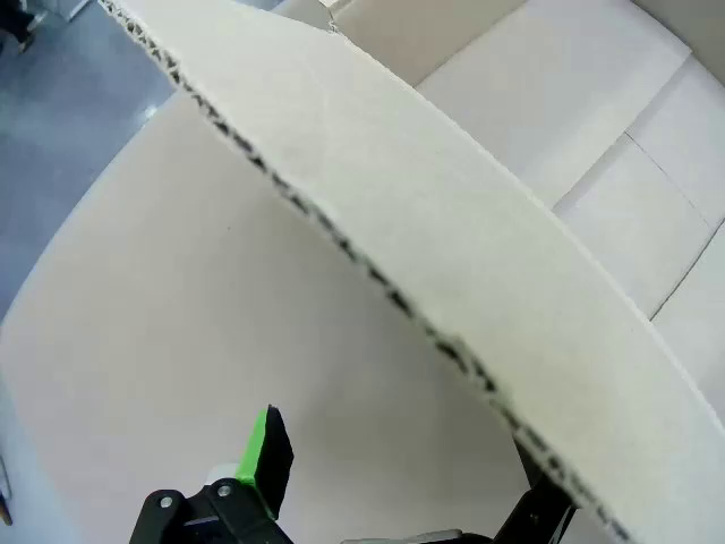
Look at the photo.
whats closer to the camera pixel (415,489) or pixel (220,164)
pixel (415,489)
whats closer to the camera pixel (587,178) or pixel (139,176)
pixel (587,178)
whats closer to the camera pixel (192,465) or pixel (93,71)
pixel (192,465)
